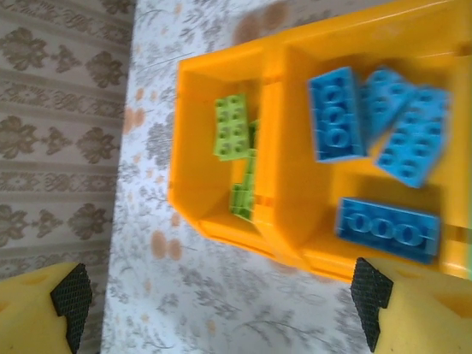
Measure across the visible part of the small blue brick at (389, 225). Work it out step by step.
Actual span ~ 3.1 cm
Opposite edges: (384, 250), (393, 207)
Span in pixels = sqrt((393 - 384)**2 + (250 - 207)**2) = 44 px
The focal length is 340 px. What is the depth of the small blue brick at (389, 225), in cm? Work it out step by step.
Depth = focal length * actual span / span in pixels = 340 * 3.1 / 44 = 24.0 cm
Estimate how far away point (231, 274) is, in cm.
36.4
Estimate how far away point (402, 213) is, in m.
0.221
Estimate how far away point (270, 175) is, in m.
0.236
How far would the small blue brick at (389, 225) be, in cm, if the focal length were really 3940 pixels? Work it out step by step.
Depth = focal length * actual span / span in pixels = 3940 * 3.1 / 44 = 277.6 cm
